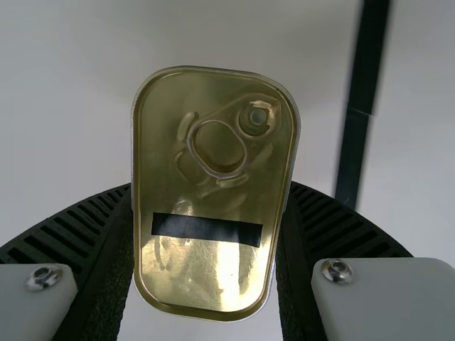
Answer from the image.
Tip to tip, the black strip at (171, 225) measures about 1.5 in.
